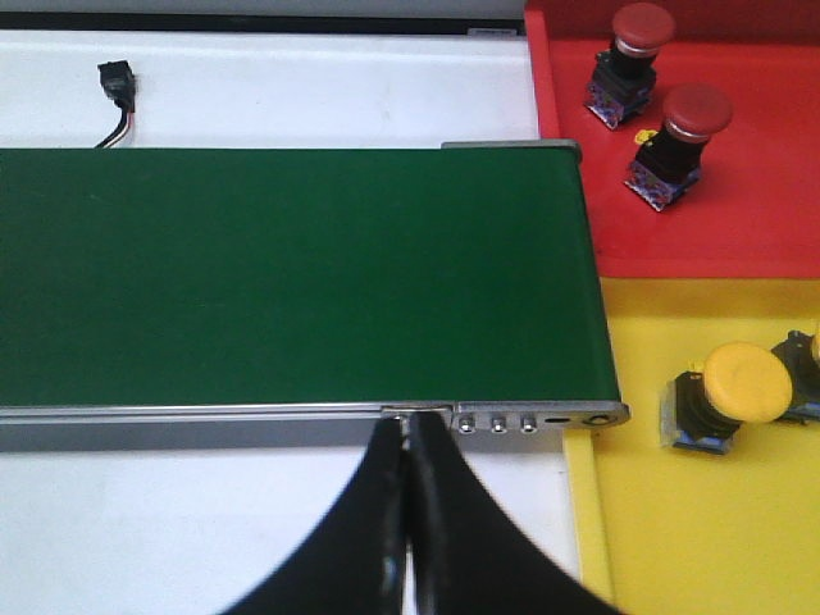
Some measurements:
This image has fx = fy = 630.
If the small black connector @ 118,82 is going to bump into the red button @ 642,24 by moving sideways, it has to move which way in the picture, left or right?

Right.

If this photo were rotated a quarter turn counterclockwise, would the small black connector @ 118,82 end up above or below the yellow button @ 747,383?

Below.

Where should a robot be, right or left of the red tray @ 747,223, to pull it away from the side edge of the picture it's nearest?

Left.

